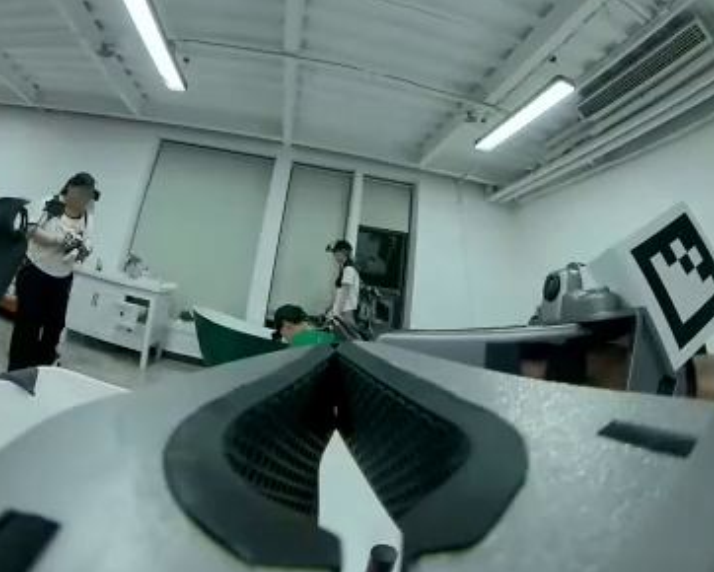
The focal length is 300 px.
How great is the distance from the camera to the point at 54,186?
2566 millimetres

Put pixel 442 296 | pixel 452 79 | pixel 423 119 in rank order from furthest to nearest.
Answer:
pixel 442 296, pixel 423 119, pixel 452 79

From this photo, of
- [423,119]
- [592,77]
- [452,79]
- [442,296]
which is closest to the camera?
[592,77]

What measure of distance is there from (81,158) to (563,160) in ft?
19.00

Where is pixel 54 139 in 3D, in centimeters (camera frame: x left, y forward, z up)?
(408.5, 250.2, 167.5)

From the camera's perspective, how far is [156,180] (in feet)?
9.93

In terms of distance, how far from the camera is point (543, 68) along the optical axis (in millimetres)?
1784

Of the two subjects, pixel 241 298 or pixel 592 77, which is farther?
pixel 241 298

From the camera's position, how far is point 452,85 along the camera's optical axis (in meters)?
2.21

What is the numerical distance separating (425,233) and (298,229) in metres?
1.58

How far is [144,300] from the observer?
100.00 inches

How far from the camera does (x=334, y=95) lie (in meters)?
2.52

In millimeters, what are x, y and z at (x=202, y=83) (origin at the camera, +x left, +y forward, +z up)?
(1633, 2367, 2042)

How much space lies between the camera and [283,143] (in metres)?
3.33

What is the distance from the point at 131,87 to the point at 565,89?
4258 millimetres

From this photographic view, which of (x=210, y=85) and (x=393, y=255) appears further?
(x=393, y=255)

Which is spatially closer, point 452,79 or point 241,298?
point 452,79

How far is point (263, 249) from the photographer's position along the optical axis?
10.746 feet

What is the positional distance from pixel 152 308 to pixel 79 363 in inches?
32.56

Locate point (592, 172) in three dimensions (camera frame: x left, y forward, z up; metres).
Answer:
(-2.623, 2.679, 1.065)

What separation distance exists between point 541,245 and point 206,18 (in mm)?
4368

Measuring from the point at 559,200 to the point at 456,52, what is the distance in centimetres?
234.3

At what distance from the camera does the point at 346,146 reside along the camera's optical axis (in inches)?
130.92
